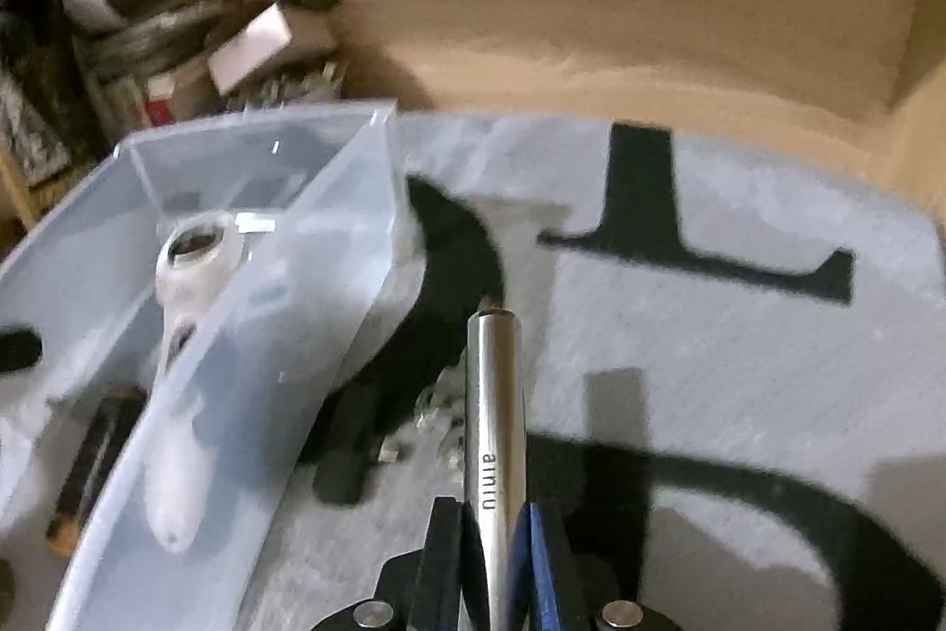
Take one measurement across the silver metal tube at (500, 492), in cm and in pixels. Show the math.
True size ≈ 1.4 cm
Opposite edges: (465, 492), (525, 492)
Size in the image = 525 - 465 = 60 px
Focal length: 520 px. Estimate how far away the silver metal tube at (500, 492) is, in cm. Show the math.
Distance from the camera = focal length · true size / size in the image = 520 · 1.4 / 60 = 12.1 cm
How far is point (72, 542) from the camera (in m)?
0.136
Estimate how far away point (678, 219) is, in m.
0.249
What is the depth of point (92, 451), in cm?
15.4
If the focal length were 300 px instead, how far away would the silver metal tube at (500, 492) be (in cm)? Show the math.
Distance from the camera = focal length · true size / size in the image = 300 · 1.4 / 60 = 7.0 cm
